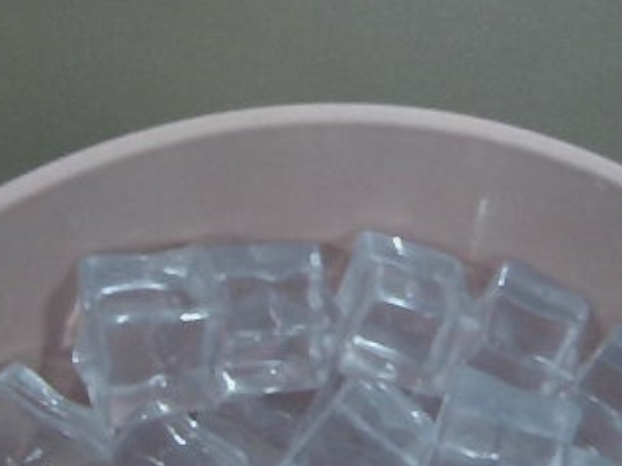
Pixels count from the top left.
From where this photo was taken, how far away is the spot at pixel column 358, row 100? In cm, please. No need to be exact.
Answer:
26 centimeters.
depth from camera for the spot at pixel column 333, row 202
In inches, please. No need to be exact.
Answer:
8 inches.
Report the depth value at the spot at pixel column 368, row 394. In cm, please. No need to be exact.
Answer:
19 centimeters.
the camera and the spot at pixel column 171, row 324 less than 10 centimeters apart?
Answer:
No.
